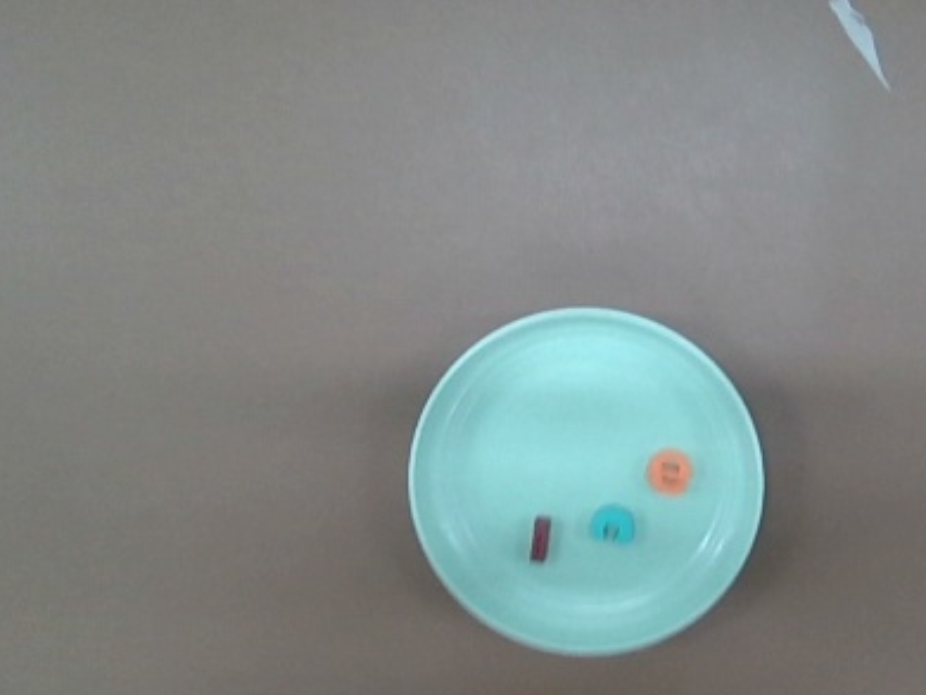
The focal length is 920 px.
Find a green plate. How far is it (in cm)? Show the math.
Location: (542, 425)
Edge pixels: (409, 481), (763, 481)
Size in pixels = 763 - 409 = 354 px
Physical size ≈ 19.8 cm
Depth = focal length × physical size / size in pixels = 920 × 19.8 / 354 = 51.5 cm
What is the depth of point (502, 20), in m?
0.488
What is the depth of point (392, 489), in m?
0.545
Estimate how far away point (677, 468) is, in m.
0.526
